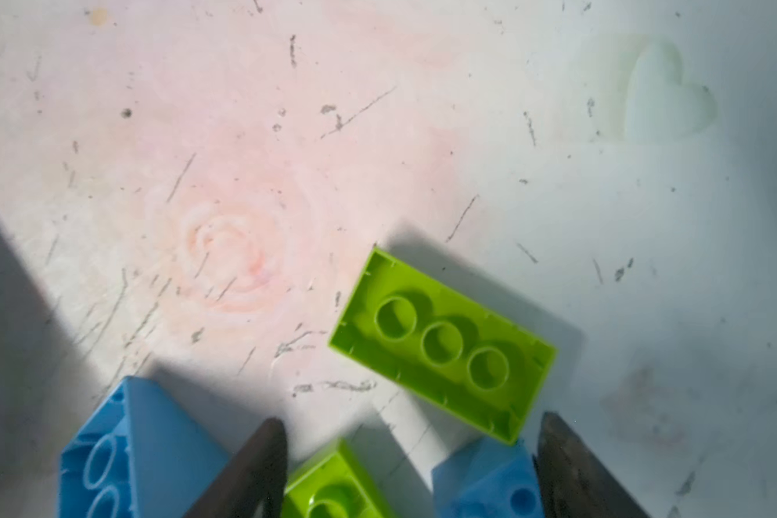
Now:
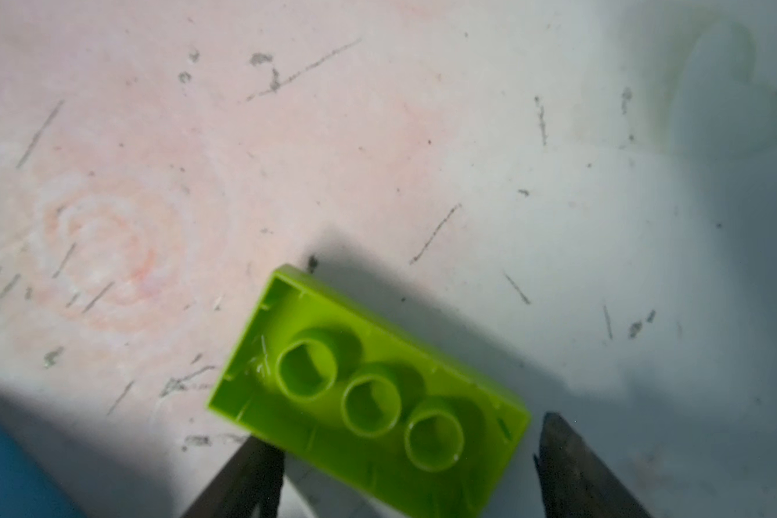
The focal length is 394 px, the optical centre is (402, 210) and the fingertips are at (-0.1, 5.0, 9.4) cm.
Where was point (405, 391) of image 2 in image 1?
[465, 334]
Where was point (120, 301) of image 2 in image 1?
[242, 290]
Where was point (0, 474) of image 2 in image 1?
[172, 419]
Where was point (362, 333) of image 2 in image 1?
[432, 293]
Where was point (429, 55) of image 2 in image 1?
[445, 92]
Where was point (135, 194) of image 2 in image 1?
[248, 213]
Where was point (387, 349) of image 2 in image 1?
[449, 305]
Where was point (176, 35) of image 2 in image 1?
[269, 99]
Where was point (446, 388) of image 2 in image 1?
[493, 333]
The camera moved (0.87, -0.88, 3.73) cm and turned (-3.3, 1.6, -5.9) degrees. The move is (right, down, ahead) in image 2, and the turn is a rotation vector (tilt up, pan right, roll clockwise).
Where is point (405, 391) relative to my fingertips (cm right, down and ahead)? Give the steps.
Match in image 1: (465, 334)
Lens distortion: small
With the camera's turn undone = (465, 334) rotated by (3.3, -1.6, 5.9) degrees = (441, 314)
Parallax in y = 314 - 391 = -77 px
Pixels from centre = 314 - 210 = 104 px
Depth = (focal length * move down - pixels from centre * move ahead) / parallax = (394 * (-0.88) - 104 * 3.73) / (-77) = (-346.72 - 387.92) / (-77) = -734.64 / (-77) = 9.5 cm
Right of the camera: about 0.1 cm
Down from the camera: about 4.1 cm
From the fingertips = (right, down, depth) - fingertips = (0.1, 4.1, 9.5) - (-0.1, 5.0, 9.4) = (0.2, -0.9, 0.1) cm
Between the fingers? maybe
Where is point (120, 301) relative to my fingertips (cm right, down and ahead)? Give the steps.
Match in image 1: (242, 290)
Lens distortion: small
With the camera's turn undone = (242, 290) rotated by (3.3, -1.6, 5.9) degrees = (224, 250)
Parallax in x = 224 - 120 = 104 px
Pixels from centre = 224 - 402 = -178 px
Depth = (focal length * move right - pixels from centre * move ahead) / parallax = (394 * 0.87 - (-178) * 3.73) / 104 = (342.78 - (-663.94)) / 104 = 1006.72 / 104 = 9.7 cm
Right of the camera: about -7.0 cm
Down from the camera: about 2.1 cm
From the fingertips = (right, down, depth) - fingertips = (-7.0, 2.1, 9.7) - (-0.1, 5.0, 9.4) = (-6.9, -2.9, 0.3) cm
Between the fingers? no
